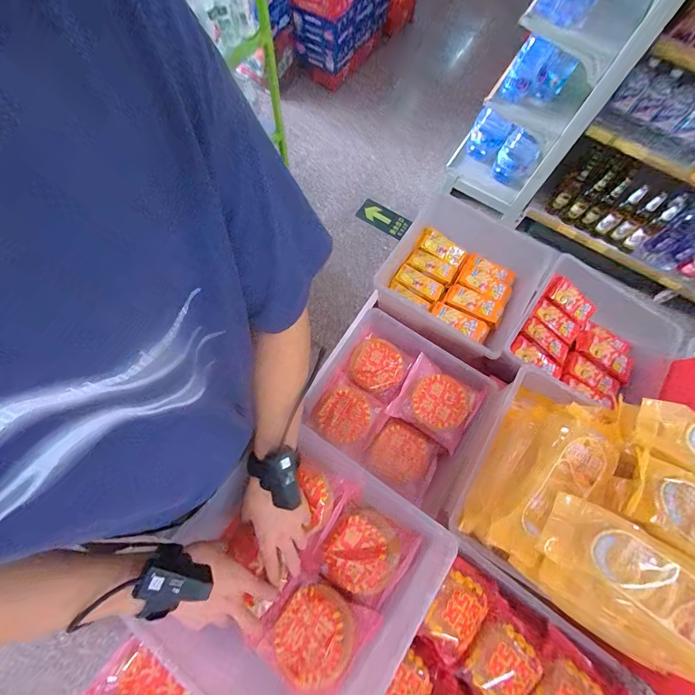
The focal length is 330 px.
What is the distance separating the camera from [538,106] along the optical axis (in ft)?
4.343

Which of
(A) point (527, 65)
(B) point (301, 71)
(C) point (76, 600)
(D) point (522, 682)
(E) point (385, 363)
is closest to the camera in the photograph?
(C) point (76, 600)

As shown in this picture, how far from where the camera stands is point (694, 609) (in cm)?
33.5

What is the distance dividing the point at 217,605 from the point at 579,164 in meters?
1.872

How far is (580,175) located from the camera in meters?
1.438

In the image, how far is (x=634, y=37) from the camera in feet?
3.357

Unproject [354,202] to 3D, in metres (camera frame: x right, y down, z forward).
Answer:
(0.037, -0.812, 1.858)

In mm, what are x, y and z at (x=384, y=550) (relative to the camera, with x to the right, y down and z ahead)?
(53, 292, 478)

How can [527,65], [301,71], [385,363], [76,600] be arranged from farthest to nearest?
[301,71]
[527,65]
[385,363]
[76,600]

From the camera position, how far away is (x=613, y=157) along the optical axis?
132.3 cm

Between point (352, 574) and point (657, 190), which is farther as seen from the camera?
point (657, 190)

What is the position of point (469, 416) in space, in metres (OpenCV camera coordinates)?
(0.230, 0.129, 0.625)

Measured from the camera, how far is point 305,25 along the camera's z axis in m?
1.843

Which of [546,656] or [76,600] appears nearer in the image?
[76,600]

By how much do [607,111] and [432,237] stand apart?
1053 mm

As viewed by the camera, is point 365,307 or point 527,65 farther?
point 527,65

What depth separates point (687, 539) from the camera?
1.179 feet

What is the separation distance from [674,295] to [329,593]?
78.26 inches

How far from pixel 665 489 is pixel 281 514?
1.500ft

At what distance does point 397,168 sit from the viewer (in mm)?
1872

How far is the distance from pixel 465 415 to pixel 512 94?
4.728 ft

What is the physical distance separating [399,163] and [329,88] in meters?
0.661

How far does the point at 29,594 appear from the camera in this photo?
310mm
